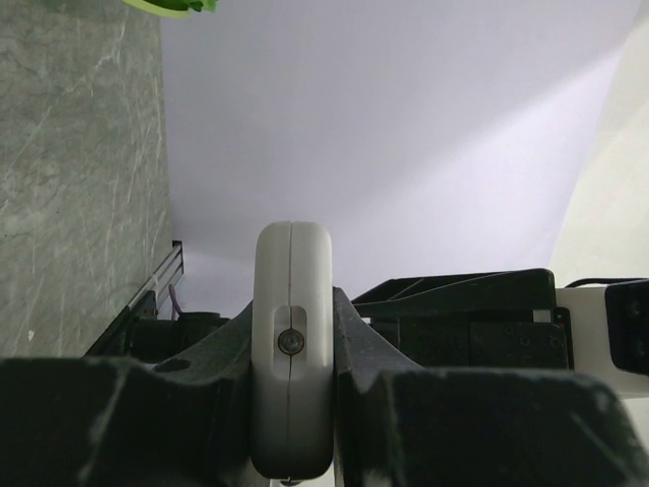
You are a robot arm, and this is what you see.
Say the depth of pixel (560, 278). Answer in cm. 102.2
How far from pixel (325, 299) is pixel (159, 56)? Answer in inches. 27.6
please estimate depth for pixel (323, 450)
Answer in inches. 3.1
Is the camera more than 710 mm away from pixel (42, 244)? no
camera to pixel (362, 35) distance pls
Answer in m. 0.711
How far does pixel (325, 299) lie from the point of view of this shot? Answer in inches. 3.5
